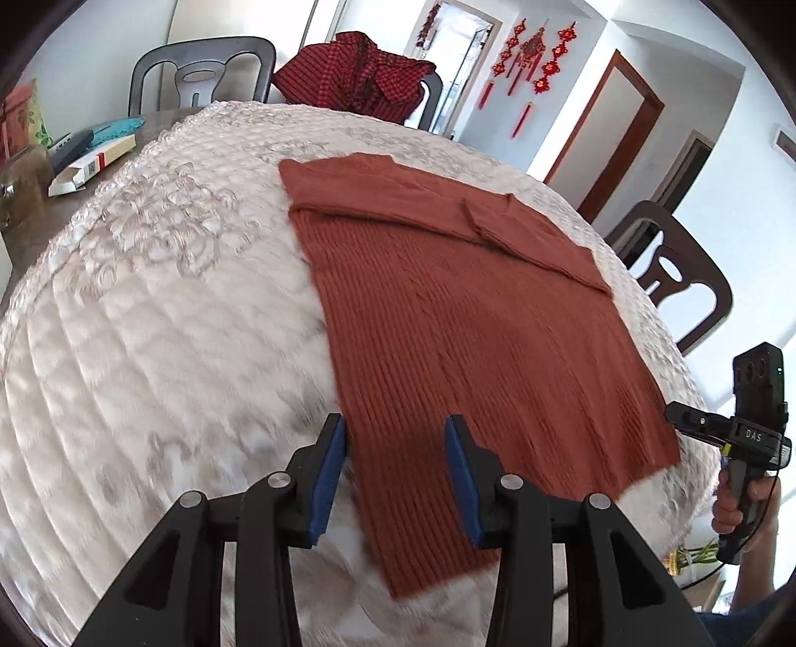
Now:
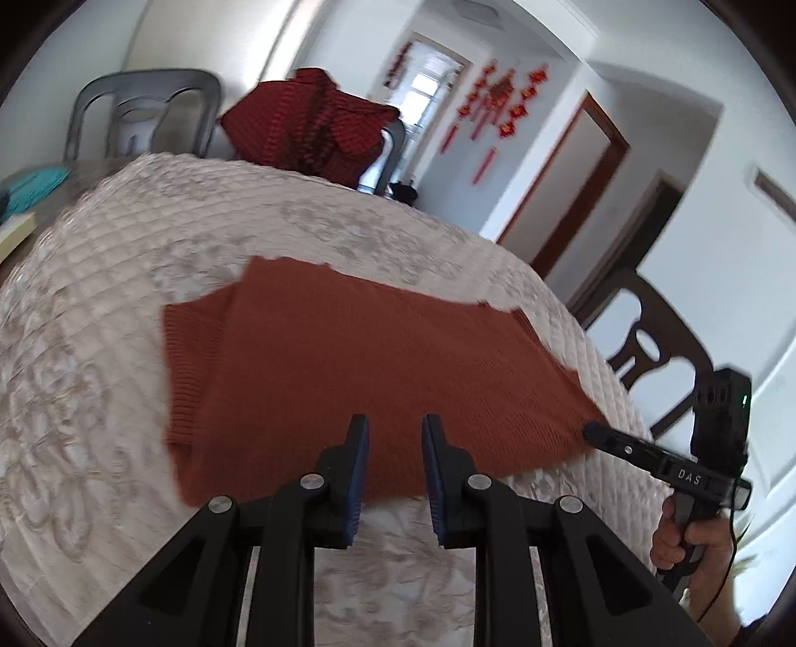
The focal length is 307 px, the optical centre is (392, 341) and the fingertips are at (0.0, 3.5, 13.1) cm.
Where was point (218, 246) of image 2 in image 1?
[305, 145]
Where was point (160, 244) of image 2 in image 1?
[259, 144]
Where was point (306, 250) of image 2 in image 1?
[371, 151]
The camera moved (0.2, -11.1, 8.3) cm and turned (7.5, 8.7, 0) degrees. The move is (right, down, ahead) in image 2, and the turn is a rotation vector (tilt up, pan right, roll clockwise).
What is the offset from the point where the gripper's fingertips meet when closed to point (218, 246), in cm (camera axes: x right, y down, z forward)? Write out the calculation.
In image 1: (305, 145)
Lens distortion: too large to triangulate
Depth ≈ 23.2 cm
Right of the camera ≈ -15.6 cm
Down from the camera ≈ -8.5 cm
Offset = (right, down, depth) - fingertips = (-15.6, -8.5, 23.2) - (0.0, 3.5, 13.1) = (-15.6, -12.0, 10.1) cm
Between the fingers? no
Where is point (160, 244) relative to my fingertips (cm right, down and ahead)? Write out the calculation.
In image 1: (259, 144)
Lens distortion: too large to triangulate
Depth ≈ 19.9 cm
Right of the camera ≈ -20.1 cm
Down from the camera ≈ -8.4 cm
Offset = (right, down, depth) - fingertips = (-20.1, -8.4, 19.9) - (0.0, 3.5, 13.1) = (-20.1, -11.9, 6.8) cm
Between the fingers? no
